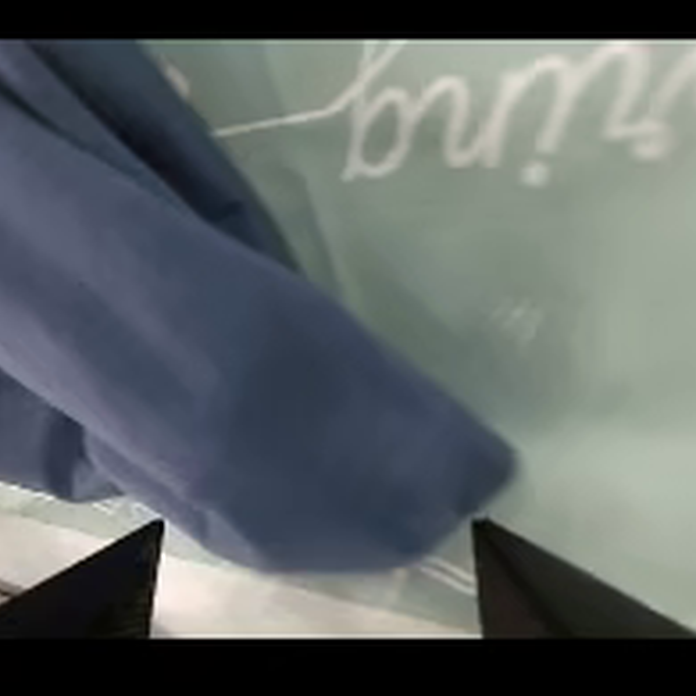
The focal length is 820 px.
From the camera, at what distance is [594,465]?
0.183 m

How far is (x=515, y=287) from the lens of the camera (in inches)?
6.75

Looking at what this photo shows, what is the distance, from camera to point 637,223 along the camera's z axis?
152mm

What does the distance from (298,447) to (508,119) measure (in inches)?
3.19

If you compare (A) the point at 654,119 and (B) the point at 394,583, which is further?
(B) the point at 394,583

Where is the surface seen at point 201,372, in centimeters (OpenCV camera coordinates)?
(-3.2, 0.5, 17.7)

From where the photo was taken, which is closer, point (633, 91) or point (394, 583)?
point (633, 91)

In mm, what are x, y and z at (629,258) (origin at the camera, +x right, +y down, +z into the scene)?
(53, -17, 156)

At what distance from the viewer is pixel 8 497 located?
36.3cm

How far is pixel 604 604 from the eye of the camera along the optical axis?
0.474 ft

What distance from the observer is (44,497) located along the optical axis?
34.1 cm

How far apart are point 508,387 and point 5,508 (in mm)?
278

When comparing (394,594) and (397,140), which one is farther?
(394,594)

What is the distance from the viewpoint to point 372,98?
0.548 ft

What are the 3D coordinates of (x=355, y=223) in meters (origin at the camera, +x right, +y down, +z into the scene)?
(0.002, -0.028, 0.185)

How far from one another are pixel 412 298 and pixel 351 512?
5.1cm

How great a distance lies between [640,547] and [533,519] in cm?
2.5

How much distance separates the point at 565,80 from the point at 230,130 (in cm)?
7.9

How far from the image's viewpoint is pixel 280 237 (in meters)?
0.196

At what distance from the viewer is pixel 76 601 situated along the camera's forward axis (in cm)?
14.1

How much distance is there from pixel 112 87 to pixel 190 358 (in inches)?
2.59
